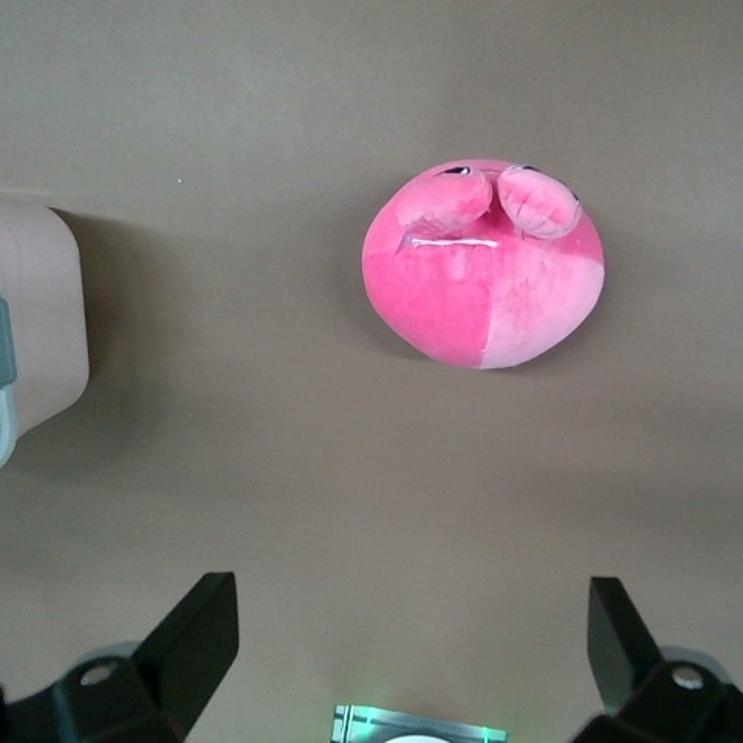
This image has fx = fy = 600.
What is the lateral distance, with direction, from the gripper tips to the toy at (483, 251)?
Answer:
Close to 3 centimeters to the right.
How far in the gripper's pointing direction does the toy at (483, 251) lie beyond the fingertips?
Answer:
Approximately 25 centimeters.
